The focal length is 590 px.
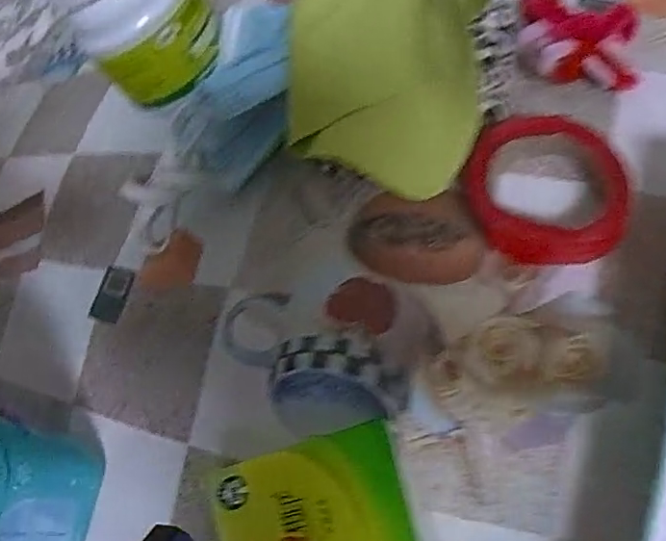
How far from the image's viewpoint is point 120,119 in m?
0.296

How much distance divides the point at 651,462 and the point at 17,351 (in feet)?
0.903

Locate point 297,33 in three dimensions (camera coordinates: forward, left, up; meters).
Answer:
(0.207, 0.016, 0.088)

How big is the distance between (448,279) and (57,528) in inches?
6.72

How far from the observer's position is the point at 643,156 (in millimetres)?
192

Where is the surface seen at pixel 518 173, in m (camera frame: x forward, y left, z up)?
(0.206, -0.066, 0.036)

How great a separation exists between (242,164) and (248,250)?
35mm

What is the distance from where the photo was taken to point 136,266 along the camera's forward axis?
25.0 centimetres

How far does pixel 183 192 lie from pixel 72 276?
0.068 m

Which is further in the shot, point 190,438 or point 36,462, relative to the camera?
point 190,438

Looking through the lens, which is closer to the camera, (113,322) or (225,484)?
(225,484)

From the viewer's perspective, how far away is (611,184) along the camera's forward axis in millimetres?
176

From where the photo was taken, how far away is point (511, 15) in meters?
0.188

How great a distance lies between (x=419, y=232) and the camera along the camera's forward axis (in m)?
0.210

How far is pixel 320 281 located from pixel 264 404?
0.049 meters

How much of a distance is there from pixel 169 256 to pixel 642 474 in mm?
198

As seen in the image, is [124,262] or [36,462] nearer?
[36,462]

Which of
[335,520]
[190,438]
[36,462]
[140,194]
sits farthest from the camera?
[140,194]

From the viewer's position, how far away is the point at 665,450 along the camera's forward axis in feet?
0.418

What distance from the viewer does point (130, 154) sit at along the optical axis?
0.281 m

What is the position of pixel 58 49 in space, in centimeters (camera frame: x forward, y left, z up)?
(35.9, 19.4, 15.6)

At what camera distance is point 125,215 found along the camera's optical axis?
265 mm

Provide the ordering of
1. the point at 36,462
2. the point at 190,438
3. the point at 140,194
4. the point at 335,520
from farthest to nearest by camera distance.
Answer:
the point at 140,194
the point at 190,438
the point at 36,462
the point at 335,520
